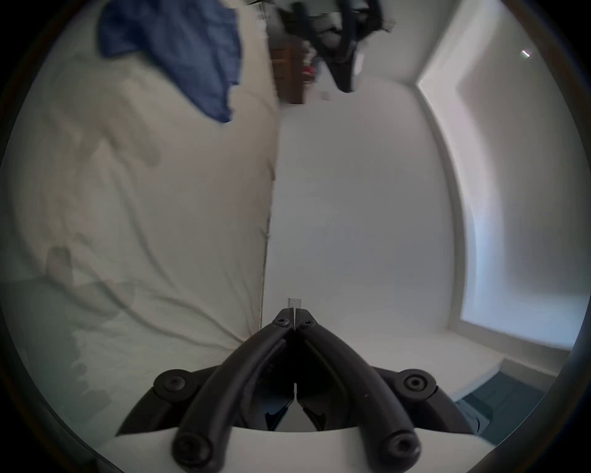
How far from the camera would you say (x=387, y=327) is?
45.67 inches

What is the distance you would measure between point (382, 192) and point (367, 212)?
24.0 centimetres

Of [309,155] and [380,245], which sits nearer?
[380,245]

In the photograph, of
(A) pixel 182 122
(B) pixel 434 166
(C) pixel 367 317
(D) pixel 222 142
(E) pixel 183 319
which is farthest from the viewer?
(B) pixel 434 166

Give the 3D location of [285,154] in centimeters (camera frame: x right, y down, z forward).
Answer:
(-8.4, -66.1, 130.6)

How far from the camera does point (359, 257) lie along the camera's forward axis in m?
1.227

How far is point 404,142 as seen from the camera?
136.0 centimetres

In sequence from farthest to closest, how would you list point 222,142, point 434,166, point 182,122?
point 434,166 → point 222,142 → point 182,122

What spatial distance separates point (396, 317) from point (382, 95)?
233.4 centimetres

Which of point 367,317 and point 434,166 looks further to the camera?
point 434,166

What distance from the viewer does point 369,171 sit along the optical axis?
1.321m

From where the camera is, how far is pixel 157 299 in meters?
0.245

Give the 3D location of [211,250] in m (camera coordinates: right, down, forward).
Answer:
(-0.228, 0.037, 0.435)

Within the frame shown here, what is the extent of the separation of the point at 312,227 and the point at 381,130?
1224 mm

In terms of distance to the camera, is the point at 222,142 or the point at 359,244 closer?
the point at 222,142

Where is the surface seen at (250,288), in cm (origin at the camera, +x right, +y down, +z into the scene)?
(-24.7, 28.3, 91.4)

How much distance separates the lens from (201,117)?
26.3cm

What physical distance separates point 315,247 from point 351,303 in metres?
0.505

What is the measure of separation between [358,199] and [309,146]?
0.627 meters

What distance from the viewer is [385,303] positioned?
118.3cm

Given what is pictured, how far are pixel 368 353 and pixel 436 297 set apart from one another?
29.68 inches

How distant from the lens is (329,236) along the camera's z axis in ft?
4.122

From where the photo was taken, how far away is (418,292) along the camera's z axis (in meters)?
1.160
